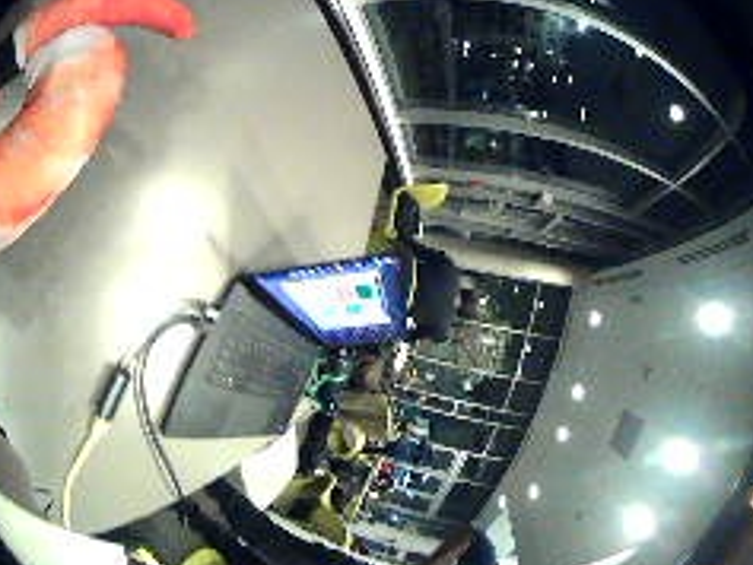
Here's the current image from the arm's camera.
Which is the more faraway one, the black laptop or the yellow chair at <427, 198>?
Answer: The yellow chair
